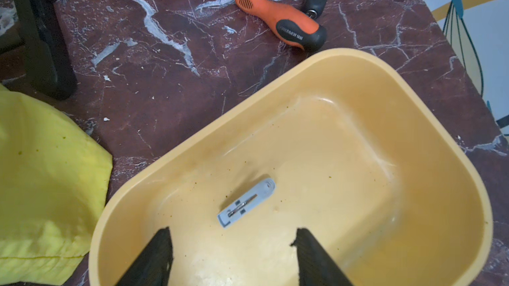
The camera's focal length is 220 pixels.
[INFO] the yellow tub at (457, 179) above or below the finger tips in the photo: Above
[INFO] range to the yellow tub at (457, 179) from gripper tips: 17.2 centimeters
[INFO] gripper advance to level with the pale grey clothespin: 7.4 centimeters
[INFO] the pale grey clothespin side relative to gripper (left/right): Right
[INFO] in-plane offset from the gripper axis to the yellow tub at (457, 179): Right: 15.9 centimeters; down: 2.2 centimeters
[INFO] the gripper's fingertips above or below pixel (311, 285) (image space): Above
